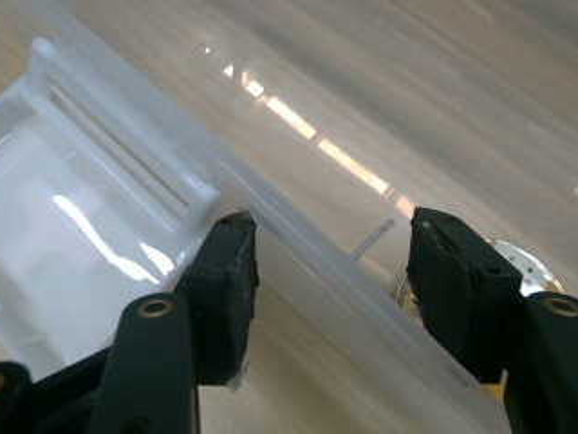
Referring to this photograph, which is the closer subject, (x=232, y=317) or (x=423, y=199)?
(x=232, y=317)

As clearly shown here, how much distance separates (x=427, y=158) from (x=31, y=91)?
0.623 ft

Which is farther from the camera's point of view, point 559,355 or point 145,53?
point 145,53

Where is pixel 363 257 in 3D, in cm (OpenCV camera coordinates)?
(3.5, 1.9, 18.2)

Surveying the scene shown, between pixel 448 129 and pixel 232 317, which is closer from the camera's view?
pixel 232 317

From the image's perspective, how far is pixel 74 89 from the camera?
6.31 inches

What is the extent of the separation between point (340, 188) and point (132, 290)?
10.5 centimetres

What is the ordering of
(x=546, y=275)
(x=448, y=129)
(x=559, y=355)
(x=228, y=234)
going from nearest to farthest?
(x=559, y=355) → (x=228, y=234) → (x=546, y=275) → (x=448, y=129)

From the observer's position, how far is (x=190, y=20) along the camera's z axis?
0.227 m

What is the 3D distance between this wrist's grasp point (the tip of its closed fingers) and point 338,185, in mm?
85

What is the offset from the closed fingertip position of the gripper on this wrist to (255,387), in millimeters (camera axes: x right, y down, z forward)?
(-25, 64, 49)

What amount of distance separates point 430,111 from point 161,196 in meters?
0.147

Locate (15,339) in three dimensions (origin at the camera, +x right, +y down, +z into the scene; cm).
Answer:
(-10.9, 4.9, 15.9)

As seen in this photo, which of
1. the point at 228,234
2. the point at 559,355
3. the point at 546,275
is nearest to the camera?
the point at 559,355

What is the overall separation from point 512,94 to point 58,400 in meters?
0.246

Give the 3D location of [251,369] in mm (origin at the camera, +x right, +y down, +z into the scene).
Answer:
(-15, 63, 163)

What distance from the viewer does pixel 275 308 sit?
172 mm

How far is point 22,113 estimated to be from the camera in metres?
0.181

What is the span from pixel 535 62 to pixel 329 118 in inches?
5.22

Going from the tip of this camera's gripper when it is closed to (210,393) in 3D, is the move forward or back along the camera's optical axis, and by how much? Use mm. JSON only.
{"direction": "forward", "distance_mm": 48}

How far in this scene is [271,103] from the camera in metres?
0.209

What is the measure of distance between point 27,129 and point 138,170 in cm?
6.1

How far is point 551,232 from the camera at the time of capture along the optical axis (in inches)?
7.46

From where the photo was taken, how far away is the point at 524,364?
0.066m

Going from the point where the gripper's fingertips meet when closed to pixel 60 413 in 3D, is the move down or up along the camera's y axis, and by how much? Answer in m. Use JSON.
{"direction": "down", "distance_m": 0.023}

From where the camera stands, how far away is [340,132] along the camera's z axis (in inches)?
8.04

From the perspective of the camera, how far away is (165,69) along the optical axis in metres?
0.215
